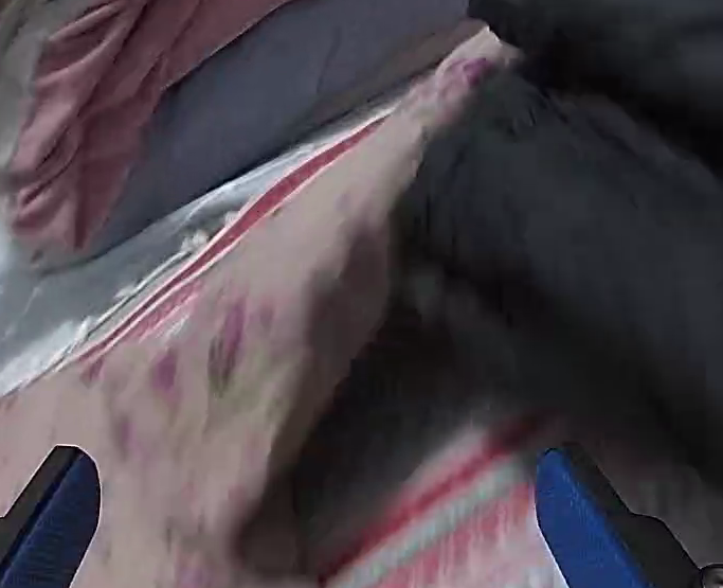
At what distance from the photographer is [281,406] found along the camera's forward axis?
0.838 feet

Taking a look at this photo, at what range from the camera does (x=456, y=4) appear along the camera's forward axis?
1.751 feet

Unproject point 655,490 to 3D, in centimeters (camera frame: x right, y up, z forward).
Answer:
(11.2, -7.4, 22.0)

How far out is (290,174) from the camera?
0.519 meters

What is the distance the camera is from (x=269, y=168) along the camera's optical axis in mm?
536

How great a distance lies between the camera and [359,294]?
10.26 inches

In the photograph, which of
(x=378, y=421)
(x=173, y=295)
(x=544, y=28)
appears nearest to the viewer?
(x=544, y=28)

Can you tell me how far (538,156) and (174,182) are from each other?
0.444m

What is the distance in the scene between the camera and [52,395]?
435mm

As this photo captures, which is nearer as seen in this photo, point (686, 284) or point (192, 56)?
point (686, 284)

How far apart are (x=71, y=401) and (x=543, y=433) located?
1.015ft

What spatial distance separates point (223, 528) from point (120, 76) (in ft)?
1.262

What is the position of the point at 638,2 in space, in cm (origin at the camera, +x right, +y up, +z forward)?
(6.7, 6.8, 13.2)

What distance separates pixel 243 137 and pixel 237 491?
0.373m

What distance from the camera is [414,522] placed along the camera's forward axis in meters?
0.261

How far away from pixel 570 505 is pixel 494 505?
6.26 inches

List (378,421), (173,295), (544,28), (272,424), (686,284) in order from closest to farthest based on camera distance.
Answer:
(686,284), (544,28), (272,424), (378,421), (173,295)

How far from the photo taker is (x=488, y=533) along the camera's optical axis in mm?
243

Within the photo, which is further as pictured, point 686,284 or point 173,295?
point 173,295

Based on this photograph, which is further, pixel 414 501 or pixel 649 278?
pixel 414 501

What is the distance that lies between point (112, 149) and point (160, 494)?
0.335m

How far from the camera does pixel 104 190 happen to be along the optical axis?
51.9 centimetres

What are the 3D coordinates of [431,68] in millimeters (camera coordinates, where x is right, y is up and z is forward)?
(65, 204, 563)
